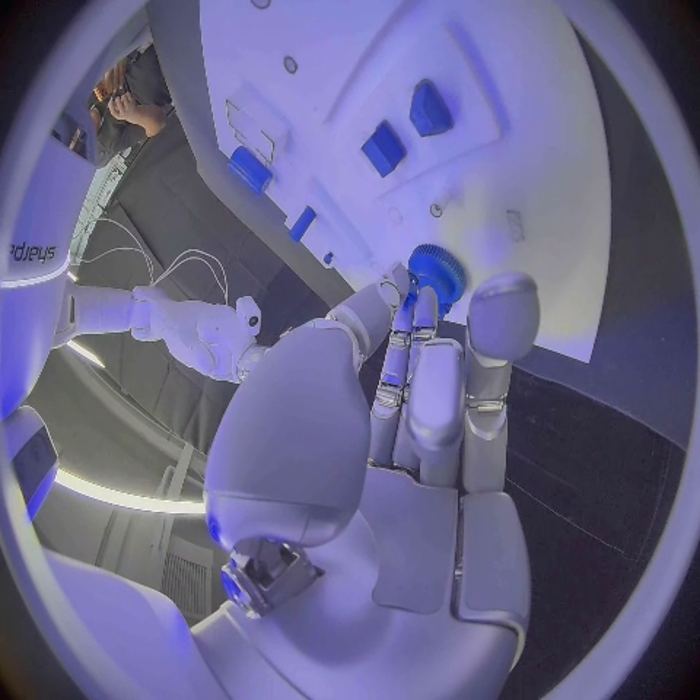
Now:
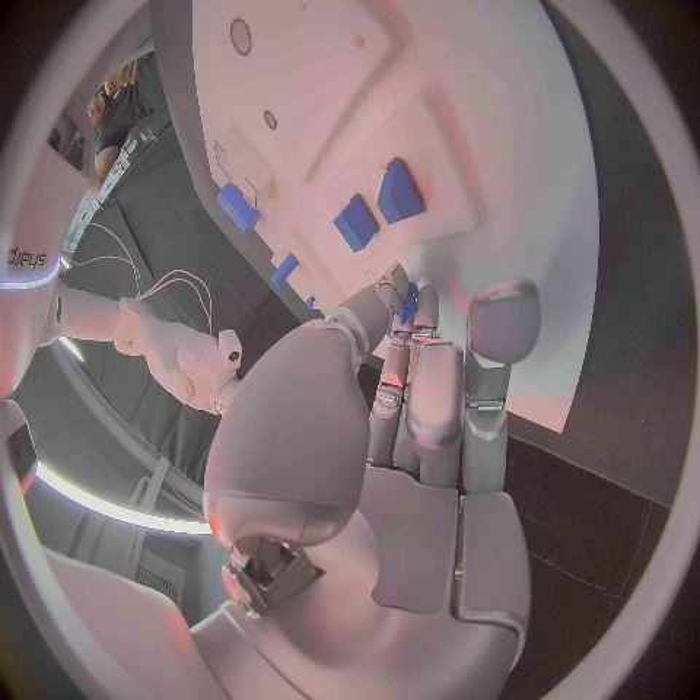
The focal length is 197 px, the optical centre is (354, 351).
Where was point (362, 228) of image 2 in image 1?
[390, 152]
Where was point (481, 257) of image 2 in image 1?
[507, 171]
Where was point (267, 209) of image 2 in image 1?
[281, 165]
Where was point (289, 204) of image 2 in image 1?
[307, 153]
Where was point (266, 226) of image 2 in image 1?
[279, 185]
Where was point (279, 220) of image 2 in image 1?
[295, 174]
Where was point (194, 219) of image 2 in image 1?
[200, 204]
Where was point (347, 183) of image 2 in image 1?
[373, 112]
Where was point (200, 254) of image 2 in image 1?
[208, 237]
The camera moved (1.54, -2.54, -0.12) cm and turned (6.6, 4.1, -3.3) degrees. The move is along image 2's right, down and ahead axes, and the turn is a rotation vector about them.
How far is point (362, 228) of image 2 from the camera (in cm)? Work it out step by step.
Same point in image 1: (390, 152)
Lens distortion: too large to triangulate
Depth ≈ 10.9 cm
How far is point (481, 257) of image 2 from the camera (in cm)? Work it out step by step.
Same point in image 1: (507, 171)
Lens distortion: too large to triangulate
Depth ≈ 8.7 cm
